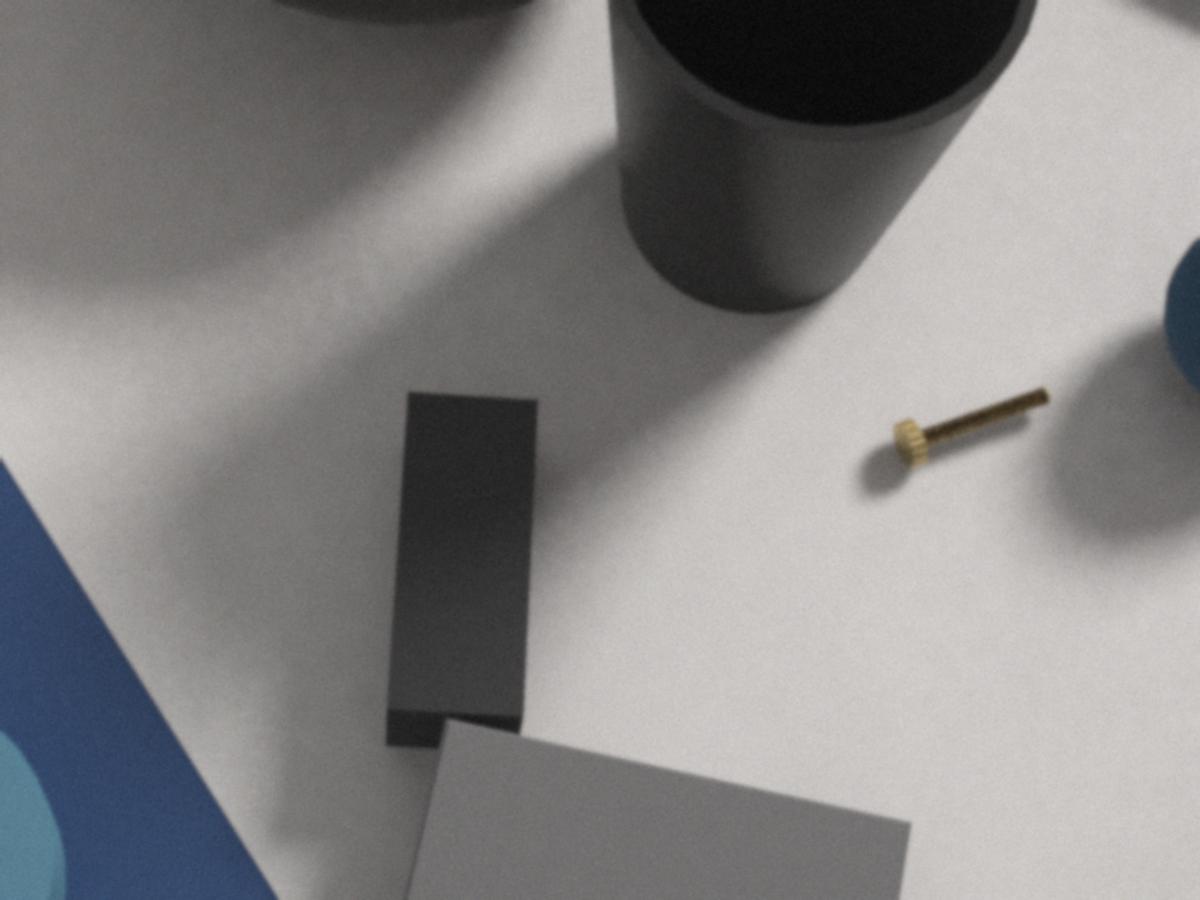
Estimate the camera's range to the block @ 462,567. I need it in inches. 19.2 in
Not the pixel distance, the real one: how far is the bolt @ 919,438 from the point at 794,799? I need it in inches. 3.4 in
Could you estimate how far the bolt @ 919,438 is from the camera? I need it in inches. 20.6 in
